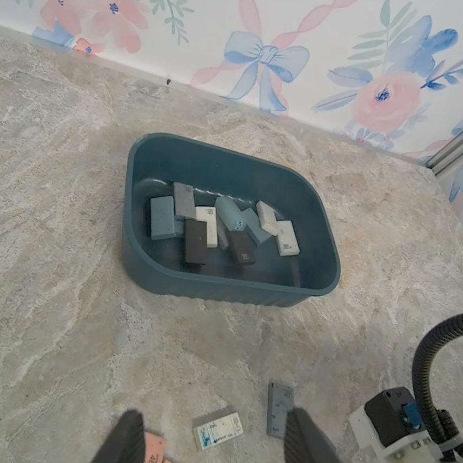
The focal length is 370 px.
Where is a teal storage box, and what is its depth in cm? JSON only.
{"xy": [167, 159], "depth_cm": 42.2}
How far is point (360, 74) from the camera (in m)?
0.647
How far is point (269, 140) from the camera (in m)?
0.602
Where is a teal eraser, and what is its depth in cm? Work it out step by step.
Pixel: (226, 206)
Edge pixels: (218, 196), (240, 230)
Apparent span = sqrt((240 - 218)^2 + (230 - 196)^2) = 40 px
Actual span ≈ 4.7 cm
Depth = focal length * actual span / apparent span = 370 * 4.7 / 40 = 43.5 cm
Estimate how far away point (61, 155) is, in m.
0.407
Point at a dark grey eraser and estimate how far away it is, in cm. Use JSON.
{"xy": [182, 190], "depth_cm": 42.7}
